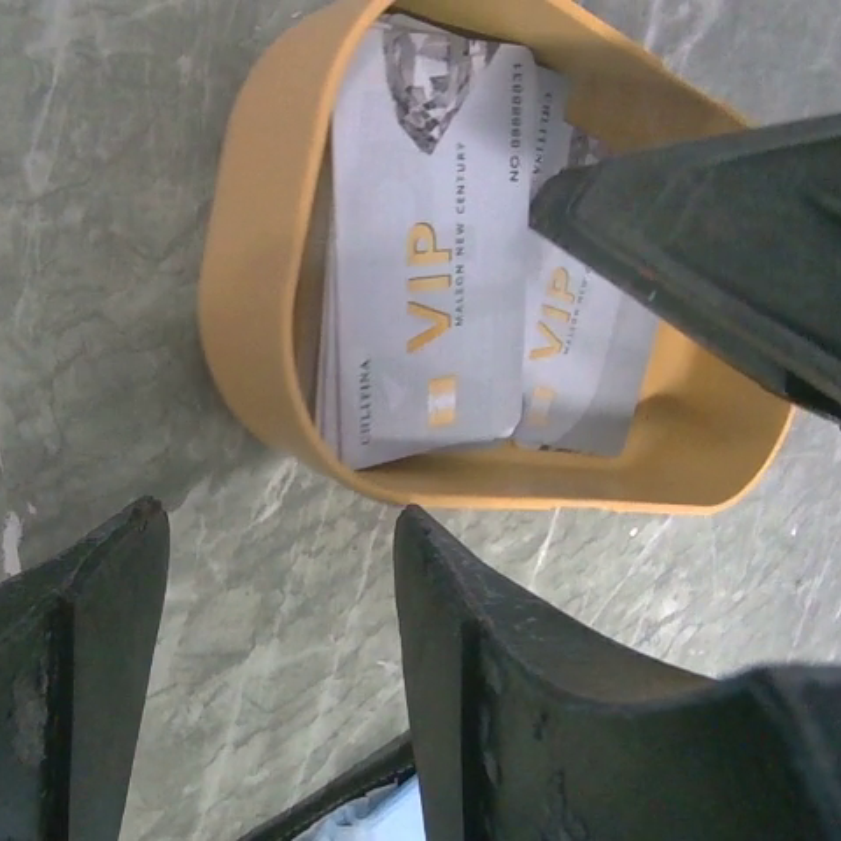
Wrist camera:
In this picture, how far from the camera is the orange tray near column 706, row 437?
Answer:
0.230 m
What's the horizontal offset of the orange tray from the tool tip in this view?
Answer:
right: 0.127 m
